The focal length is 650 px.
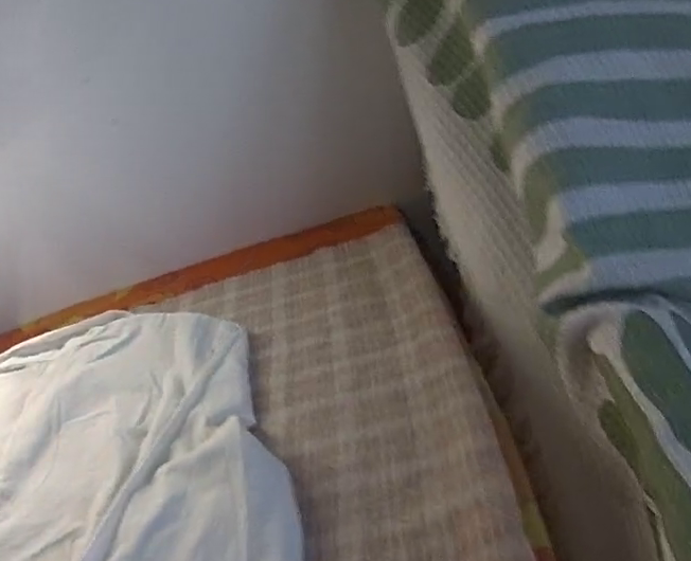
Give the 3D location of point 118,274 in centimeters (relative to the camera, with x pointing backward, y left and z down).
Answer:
(-71.9, 25.9, -1.1)

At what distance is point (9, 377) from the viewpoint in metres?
0.571

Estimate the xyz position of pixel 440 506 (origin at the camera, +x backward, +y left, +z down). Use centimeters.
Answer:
(-33.3, -5.4, 11.7)

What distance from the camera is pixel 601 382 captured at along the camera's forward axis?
371 mm

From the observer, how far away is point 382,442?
1.279 feet

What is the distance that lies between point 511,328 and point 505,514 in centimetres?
19.9

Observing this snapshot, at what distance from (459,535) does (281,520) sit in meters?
0.098

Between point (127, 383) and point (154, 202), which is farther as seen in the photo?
point (154, 202)

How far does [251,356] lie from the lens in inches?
20.18

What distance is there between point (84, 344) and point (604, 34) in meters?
0.526

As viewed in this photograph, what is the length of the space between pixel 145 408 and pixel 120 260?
0.923 feet

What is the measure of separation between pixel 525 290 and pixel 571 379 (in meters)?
0.107

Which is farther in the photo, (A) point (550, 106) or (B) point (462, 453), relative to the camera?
(A) point (550, 106)

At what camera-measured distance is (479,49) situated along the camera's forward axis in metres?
0.449

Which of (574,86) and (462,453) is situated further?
(574,86)

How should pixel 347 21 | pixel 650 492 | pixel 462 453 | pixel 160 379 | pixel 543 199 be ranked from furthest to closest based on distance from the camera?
1. pixel 347 21
2. pixel 160 379
3. pixel 543 199
4. pixel 462 453
5. pixel 650 492

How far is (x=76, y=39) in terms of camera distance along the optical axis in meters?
0.593

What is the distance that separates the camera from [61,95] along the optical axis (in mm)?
615

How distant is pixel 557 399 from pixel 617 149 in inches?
6.74

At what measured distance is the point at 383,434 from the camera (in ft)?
1.300

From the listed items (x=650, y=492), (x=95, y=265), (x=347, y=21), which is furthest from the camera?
(x=95, y=265)

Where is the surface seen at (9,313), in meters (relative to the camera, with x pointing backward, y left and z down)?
(-0.721, 0.407, 0.031)

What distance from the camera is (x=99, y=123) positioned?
0.637 meters
